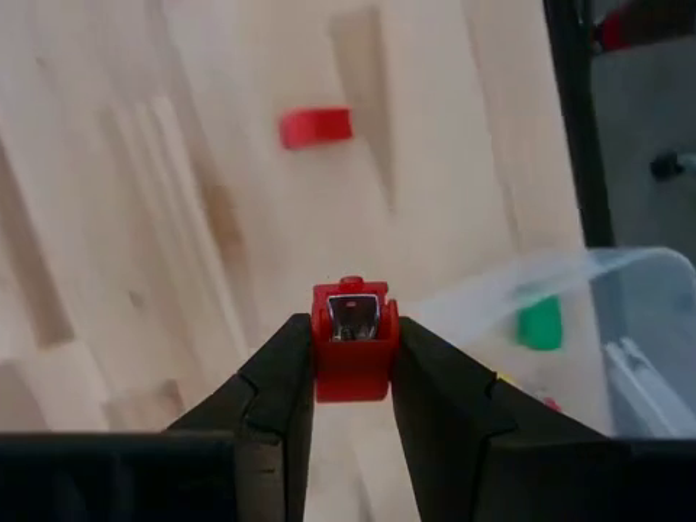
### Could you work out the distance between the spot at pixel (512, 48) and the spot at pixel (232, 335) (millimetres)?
approx 239 millimetres

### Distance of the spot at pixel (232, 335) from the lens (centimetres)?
26.8 centimetres or so.

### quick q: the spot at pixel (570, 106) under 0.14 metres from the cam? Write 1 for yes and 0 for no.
0

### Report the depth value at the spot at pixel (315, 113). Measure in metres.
It's 0.245 metres away.

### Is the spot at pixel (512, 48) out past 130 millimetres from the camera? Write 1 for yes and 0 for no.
1

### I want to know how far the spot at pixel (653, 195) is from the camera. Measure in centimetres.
Approximately 132.8 centimetres.

